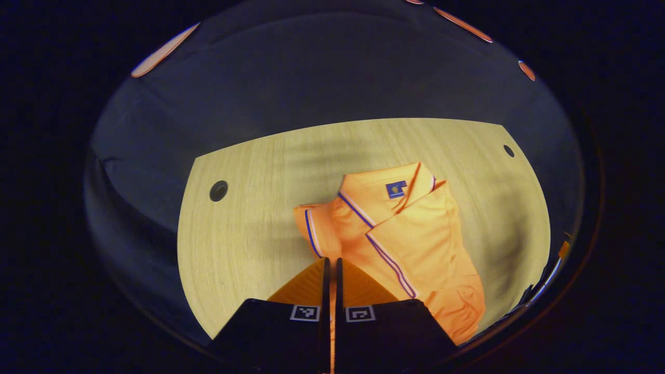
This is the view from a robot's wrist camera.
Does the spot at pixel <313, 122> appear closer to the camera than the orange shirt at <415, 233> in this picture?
No
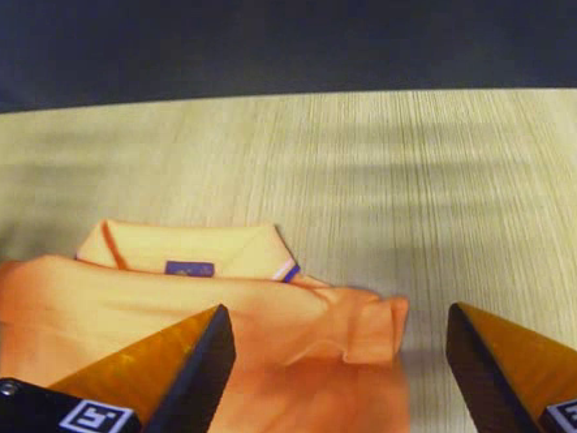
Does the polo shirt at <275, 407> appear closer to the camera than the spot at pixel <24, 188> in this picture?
Yes
